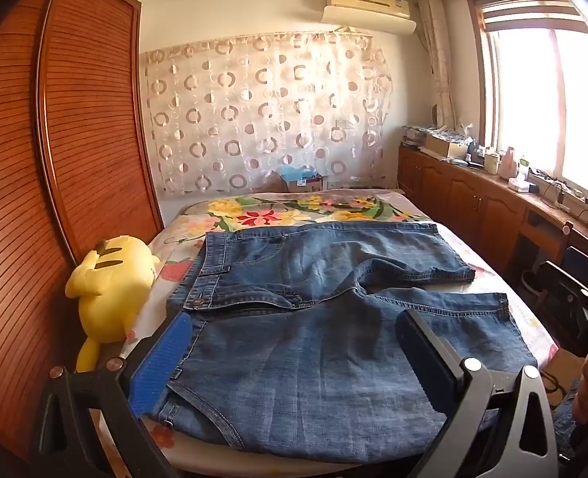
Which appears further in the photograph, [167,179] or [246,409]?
[167,179]

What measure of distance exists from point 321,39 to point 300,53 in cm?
24.5

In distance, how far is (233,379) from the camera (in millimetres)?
228

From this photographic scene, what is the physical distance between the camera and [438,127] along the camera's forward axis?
1.747 m

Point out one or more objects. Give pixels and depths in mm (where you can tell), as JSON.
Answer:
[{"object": "yellow plush toy", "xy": [112, 288], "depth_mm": 471}, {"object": "flowered bedspread", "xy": [299, 208], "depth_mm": 1386}, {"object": "wooden wardrobe", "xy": [80, 136]}, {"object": "low wooden cabinet", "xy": [477, 200], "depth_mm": 1282}]

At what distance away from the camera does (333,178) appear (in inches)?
85.73

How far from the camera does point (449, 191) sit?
61.02 inches

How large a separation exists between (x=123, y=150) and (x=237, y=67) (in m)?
1.320

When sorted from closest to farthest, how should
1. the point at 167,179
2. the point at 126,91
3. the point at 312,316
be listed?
the point at 312,316 → the point at 126,91 → the point at 167,179

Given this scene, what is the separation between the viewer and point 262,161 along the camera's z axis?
2.074 meters

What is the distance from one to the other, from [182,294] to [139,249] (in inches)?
17.76

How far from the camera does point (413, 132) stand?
1864 millimetres

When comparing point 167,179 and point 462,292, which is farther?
point 167,179

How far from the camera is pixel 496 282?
0.350 meters

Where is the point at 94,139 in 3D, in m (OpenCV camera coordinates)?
(-0.767, -0.388, 0.651)

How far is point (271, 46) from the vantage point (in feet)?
5.246

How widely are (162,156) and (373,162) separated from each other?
6.363 feet

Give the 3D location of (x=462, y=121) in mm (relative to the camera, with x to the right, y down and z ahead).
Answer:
(1442, -1017, 1552)
